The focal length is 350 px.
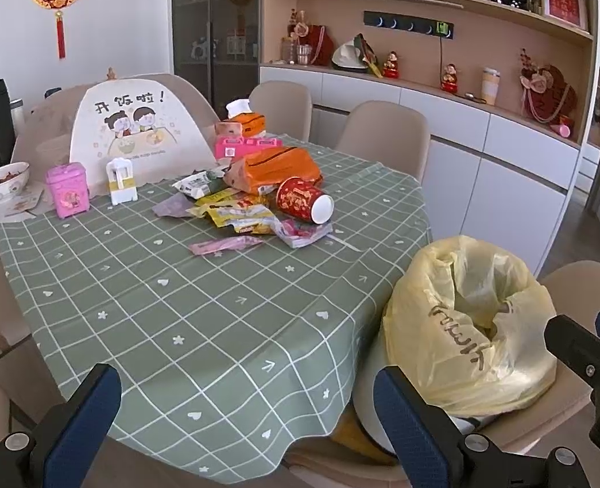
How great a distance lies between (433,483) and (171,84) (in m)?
1.097

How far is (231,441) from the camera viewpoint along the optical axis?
0.360 meters

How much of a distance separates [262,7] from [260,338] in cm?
187.8

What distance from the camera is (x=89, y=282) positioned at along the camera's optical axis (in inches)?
16.92

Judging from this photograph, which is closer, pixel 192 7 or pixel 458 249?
pixel 458 249

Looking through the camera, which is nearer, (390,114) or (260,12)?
(390,114)

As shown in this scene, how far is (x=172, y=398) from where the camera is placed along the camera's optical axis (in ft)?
1.034

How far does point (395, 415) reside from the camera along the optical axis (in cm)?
9.6

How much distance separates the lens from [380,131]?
1.334 metres

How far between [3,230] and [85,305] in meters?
0.315

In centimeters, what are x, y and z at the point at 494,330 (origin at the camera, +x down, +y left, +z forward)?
(9.0, -22.0, 34.3)

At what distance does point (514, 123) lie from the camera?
1.179 metres

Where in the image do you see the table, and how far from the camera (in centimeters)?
[188,330], 38.4 centimeters

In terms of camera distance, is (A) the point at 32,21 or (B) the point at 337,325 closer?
(B) the point at 337,325

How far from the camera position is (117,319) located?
38.1 centimetres

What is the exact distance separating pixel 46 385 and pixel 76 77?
1.803 metres

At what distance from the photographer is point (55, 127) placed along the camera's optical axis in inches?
27.81

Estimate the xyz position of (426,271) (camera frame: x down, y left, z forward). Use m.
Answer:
(0.030, -0.152, 0.404)
